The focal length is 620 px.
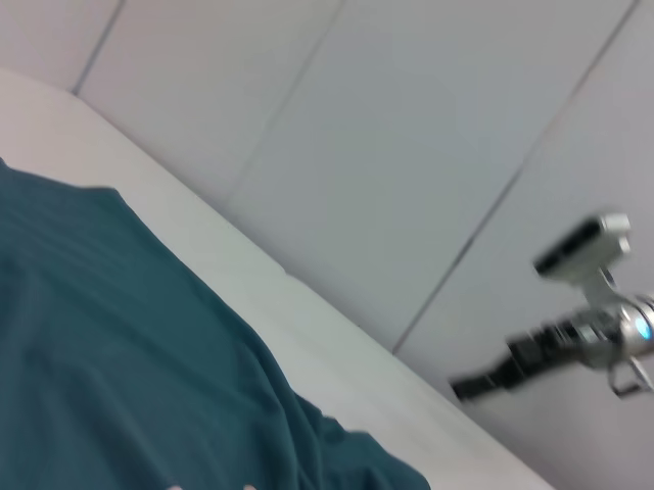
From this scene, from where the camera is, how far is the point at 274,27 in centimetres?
101.6

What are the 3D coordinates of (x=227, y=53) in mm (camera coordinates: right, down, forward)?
(-156, -329, 1050)

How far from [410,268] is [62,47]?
0.713 metres

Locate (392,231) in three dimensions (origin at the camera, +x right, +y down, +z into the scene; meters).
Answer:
(0.109, -0.027, 0.933)

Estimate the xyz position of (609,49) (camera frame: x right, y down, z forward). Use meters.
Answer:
(0.378, -0.262, 0.824)

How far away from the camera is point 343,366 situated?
0.729 meters

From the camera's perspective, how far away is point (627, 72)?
0.815 metres

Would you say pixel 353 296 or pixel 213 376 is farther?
pixel 353 296

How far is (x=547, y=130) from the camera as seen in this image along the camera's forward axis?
85.2cm

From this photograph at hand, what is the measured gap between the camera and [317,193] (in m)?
0.984

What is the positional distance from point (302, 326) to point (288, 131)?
0.369 m

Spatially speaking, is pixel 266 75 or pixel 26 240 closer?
pixel 26 240

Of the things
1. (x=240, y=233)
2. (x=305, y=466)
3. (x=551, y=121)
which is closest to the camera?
(x=305, y=466)

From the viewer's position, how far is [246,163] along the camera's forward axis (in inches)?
40.74

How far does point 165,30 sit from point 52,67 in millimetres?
207

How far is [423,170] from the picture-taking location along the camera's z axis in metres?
0.917

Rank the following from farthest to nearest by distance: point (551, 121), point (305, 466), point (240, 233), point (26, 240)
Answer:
1. point (240, 233)
2. point (551, 121)
3. point (26, 240)
4. point (305, 466)

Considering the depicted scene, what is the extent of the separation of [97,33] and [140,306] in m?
0.760

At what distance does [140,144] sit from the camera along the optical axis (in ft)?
3.661

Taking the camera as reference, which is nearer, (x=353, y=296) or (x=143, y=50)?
(x=353, y=296)

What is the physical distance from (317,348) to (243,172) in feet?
1.343

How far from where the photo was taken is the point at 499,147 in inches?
34.49

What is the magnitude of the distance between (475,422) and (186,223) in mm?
489
